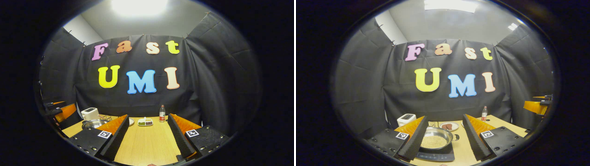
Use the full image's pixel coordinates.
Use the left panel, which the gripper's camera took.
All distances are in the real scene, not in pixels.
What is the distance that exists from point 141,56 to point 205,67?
2.546 feet

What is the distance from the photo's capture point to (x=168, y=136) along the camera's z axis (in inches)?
16.53

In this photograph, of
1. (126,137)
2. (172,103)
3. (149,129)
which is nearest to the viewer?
(126,137)

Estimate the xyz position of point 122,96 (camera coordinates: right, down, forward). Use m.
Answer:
(-0.299, 0.177, 0.856)

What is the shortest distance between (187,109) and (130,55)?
104.6 centimetres

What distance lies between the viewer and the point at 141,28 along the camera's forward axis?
69.93 inches

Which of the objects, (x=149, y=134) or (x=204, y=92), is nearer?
(x=149, y=134)

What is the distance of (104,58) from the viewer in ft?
2.915

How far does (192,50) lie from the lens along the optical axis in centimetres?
80.0

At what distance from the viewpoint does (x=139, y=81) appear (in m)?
0.860

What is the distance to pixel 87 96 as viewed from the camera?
844mm

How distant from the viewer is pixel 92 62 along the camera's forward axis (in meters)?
0.885

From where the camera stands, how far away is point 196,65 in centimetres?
73.1

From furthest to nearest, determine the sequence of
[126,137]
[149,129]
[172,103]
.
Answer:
[172,103] > [149,129] > [126,137]

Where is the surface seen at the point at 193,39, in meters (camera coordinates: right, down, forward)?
(0.646, -0.685, 0.723)

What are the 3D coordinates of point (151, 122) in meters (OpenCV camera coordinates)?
(0.048, 0.453, 0.659)

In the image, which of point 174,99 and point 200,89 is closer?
point 200,89

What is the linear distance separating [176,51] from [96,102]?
1369 millimetres

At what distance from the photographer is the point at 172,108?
2.718 ft

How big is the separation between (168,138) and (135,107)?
1.850ft

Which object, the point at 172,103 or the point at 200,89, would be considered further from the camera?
the point at 172,103

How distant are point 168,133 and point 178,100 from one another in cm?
48.7

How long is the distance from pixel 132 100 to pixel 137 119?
0.263 metres
